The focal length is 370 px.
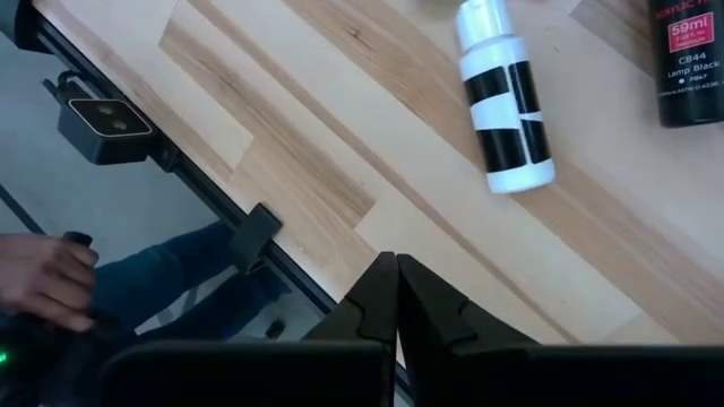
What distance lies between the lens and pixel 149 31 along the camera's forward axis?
28.6cm

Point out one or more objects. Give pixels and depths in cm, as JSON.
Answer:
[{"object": "white paint bottle", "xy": [505, 96], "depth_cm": 17.9}]

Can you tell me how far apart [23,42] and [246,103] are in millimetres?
249

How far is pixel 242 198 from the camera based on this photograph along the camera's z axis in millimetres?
287

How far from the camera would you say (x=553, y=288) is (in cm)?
22.1

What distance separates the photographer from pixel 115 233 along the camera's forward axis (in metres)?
1.57

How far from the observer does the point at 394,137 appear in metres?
0.24

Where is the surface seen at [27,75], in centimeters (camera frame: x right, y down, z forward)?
(-143.1, -55.8, 155.8)

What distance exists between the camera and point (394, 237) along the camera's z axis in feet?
0.82

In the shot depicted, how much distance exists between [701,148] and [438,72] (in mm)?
140

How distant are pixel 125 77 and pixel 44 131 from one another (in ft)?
5.81

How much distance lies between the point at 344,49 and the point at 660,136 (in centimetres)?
18.4

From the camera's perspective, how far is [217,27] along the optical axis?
26.5 cm

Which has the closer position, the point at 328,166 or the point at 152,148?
the point at 328,166

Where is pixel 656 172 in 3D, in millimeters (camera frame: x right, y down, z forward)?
(155, -17, 192)

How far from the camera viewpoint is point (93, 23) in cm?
30.4

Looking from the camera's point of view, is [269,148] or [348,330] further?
[269,148]

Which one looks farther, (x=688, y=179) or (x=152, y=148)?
(x=152, y=148)
